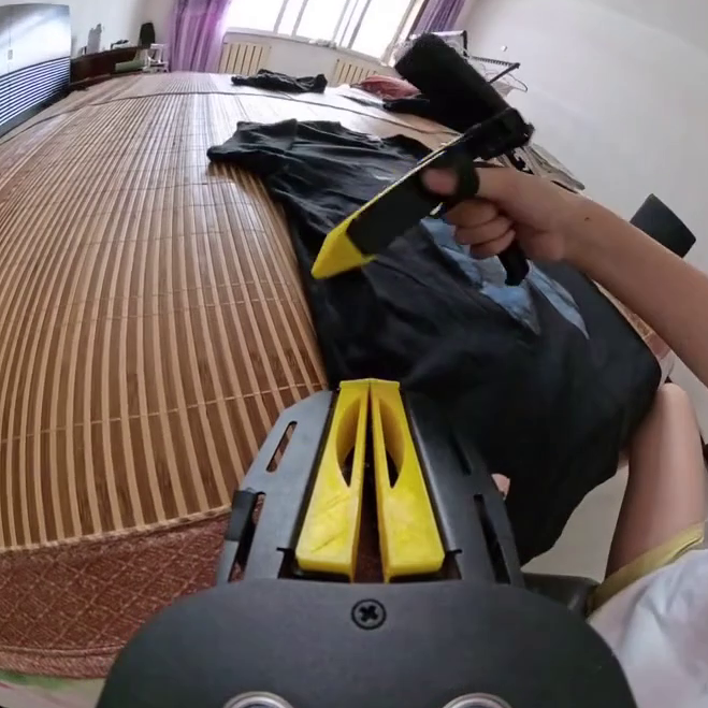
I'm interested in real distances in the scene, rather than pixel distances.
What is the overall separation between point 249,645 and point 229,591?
0.011 m

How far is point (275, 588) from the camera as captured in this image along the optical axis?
0.045m

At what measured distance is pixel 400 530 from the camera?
0.211 feet

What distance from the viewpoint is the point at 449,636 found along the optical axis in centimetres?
3.6

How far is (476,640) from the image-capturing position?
35 mm

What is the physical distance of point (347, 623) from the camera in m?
0.039

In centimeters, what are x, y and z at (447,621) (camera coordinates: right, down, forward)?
(1.6, 4.7, 3.9)

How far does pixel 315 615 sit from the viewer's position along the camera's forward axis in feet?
0.134

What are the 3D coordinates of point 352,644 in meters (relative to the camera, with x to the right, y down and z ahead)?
(-0.001, 0.049, 0.036)

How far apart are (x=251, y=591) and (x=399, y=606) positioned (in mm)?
28

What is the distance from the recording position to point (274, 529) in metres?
0.063

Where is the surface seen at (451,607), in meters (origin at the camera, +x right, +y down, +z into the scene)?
(0.018, 0.046, 0.041)

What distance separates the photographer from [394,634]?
37 millimetres

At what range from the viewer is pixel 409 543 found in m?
0.061
